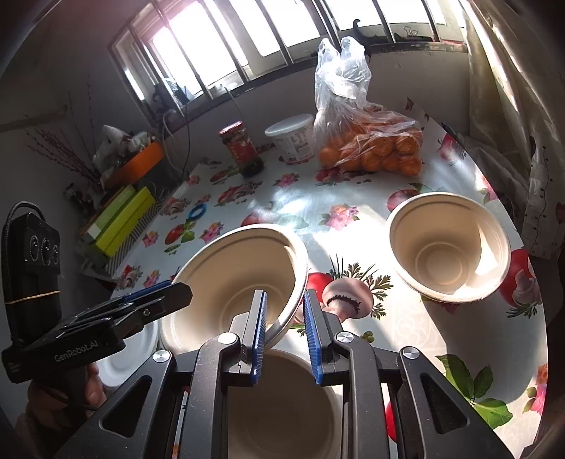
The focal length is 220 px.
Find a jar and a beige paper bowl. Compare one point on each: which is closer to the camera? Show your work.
Jar: pixel (234, 136), depth ≈ 45.5 cm
Beige paper bowl: pixel (267, 257), depth ≈ 18.6 cm
Comparison: 18.6 < 45.5
Closer: beige paper bowl
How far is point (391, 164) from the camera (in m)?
0.309
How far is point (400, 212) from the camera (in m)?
0.195
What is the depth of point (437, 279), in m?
0.174
